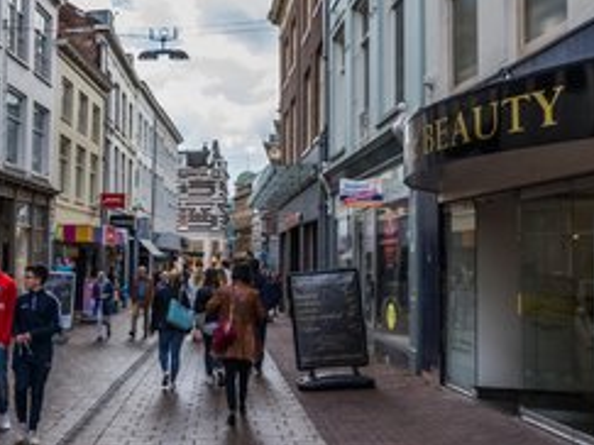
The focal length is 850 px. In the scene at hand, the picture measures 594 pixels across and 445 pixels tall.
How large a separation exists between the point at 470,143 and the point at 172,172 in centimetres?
5825

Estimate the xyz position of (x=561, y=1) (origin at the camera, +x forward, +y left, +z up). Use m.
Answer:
(9.35, -2.62, 2.25)

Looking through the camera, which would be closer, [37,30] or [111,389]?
[111,389]

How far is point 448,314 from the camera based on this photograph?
1221 centimetres

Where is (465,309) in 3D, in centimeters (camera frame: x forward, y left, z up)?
(1159, -212, -113)

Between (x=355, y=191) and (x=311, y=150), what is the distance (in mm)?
12323

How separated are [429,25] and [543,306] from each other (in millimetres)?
4953

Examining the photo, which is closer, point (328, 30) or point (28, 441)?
point (28, 441)

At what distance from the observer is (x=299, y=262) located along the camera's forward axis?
96.6 ft

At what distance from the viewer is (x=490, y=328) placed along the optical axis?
11.1 metres

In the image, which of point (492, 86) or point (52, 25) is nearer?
point (492, 86)

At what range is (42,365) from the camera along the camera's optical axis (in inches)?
292

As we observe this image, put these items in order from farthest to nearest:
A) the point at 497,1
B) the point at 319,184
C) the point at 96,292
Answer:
the point at 319,184
the point at 96,292
the point at 497,1

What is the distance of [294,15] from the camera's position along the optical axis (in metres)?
31.2

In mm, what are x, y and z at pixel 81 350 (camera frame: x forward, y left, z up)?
(16074, 4161, -2495)

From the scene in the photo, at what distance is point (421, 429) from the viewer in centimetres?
896

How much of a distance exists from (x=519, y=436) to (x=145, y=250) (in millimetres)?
35127

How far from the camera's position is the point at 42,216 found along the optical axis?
26667mm

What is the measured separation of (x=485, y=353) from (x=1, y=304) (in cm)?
618

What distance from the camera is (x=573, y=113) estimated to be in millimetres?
6905

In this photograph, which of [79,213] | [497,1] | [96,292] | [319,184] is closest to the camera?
[497,1]

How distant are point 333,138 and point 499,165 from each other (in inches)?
524

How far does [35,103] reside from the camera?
2561 centimetres
